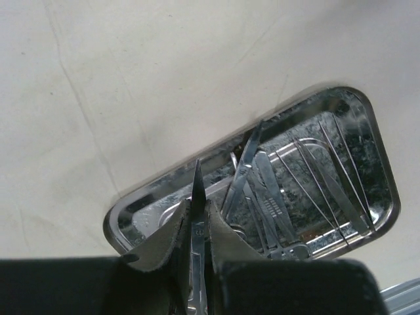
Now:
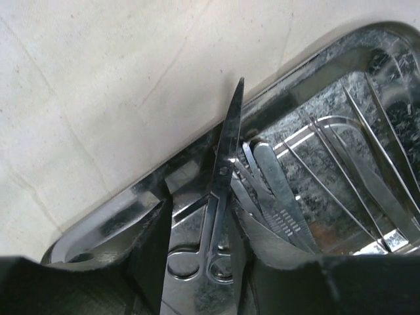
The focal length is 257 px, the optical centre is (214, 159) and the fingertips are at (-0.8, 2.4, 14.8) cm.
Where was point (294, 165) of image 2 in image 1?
[282, 168]
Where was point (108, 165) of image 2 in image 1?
[159, 155]
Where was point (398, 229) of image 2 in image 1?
[350, 222]
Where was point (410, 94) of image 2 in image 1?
[361, 129]
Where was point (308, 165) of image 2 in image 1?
[291, 169]
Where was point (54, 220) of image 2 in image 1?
[116, 188]
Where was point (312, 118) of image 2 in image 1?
[296, 138]
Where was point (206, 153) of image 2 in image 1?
[225, 154]
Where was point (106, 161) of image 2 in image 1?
[159, 152]
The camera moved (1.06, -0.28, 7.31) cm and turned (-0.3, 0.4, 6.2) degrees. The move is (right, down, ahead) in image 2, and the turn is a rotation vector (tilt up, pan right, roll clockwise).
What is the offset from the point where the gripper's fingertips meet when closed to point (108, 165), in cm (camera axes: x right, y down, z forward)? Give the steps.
In image 1: (159, 155)
Lens distortion: small
Corrected for the turn = (159, 155) rotated by (0.3, -0.4, -6.2) degrees = (157, 160)
Disparity in x = 157 - 108 = 49 px
Pixels from centre = 157 - 214 = -57 px
Depth = (focal length * move right - pixels from centre * move ahead) / disparity = (257 * 1.06 - (-57) * 7.31) / 49 = (272.42 - (-416.67)) / 49 = 689.09 / 49 = 14.1 cm
Right of the camera = (x - centre x) * depth / focal length = (108 - 214) * 14.1 / 257 = -5.8 cm
Down from the camera = (y - centre y) * depth / focal length = (165 - 159) * 14.1 / 257 = 0.3 cm
Offset = (right, down, depth) - fingertips = (-5.8, 0.3, 14.1) - (-0.8, 2.4, 14.8) = (-5.0, -2.1, -0.7) cm
Would closing now pinch that exact spot? no
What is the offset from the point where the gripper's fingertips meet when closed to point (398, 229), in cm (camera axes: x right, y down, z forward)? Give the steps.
In image 1: (350, 222)
Lens distortion: small
Corrected for the turn = (350, 222) rotated by (0.3, -0.4, -6.2) degrees = (353, 205)
Disparity in x = 353 - 398 = -45 px
Pixels from centre = 353 - 214 = 139 px
Depth = (focal length * move right - pixels from centre * move ahead) / disparity = (257 * 1.06 - 139 * 7.31) / (-45) = (272.42 - 1016.09) / (-45) = -743.67 / (-45) = 16.5 cm
Right of the camera ≈ 12.0 cm
Down from the camera ≈ 4.6 cm
Offset = (right, down, depth) - fingertips = (12.0, 4.6, 16.5) - (-0.8, 2.4, 14.8) = (12.8, 2.2, 1.7) cm
Would closing now pinch that exact spot? no
